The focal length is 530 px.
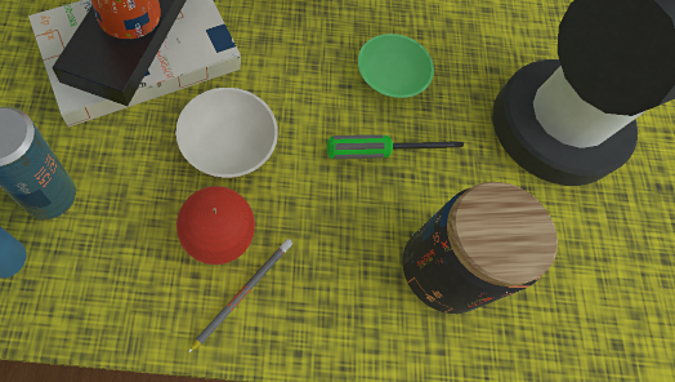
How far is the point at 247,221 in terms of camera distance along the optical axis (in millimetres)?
470

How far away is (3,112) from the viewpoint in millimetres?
382

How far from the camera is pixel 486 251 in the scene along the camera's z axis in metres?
0.425

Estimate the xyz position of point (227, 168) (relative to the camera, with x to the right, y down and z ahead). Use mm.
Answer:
(-115, -24, 537)

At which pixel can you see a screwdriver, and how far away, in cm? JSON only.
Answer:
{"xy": [375, 146], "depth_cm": 55.8}

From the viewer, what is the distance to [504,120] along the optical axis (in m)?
0.597

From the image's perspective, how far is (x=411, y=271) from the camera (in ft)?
1.683

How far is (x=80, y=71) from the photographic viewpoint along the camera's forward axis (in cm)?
49.3

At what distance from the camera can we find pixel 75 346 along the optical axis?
0.453m

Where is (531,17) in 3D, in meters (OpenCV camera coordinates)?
(0.238, -0.218, 0.697)

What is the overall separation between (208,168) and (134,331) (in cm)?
17.0

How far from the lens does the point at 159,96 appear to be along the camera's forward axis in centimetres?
55.9

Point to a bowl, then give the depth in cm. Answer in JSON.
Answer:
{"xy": [396, 65], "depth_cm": 62.8}

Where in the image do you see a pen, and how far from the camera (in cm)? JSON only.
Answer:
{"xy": [241, 294], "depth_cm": 49.2}

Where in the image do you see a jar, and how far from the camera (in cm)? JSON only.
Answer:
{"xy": [479, 248], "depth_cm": 42.4}
